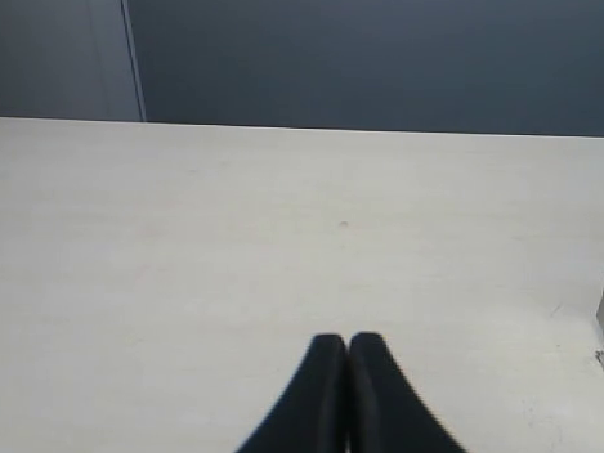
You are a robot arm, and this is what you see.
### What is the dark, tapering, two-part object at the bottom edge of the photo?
It appears to be the pair of fingers of the gripper that carries the camera.

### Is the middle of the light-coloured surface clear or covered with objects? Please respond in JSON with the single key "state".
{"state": "clear"}

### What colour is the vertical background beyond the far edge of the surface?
Dark blue-grey

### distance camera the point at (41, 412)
36.6 cm

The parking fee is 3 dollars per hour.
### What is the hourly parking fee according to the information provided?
The parking fee is 3 dollars per hour.

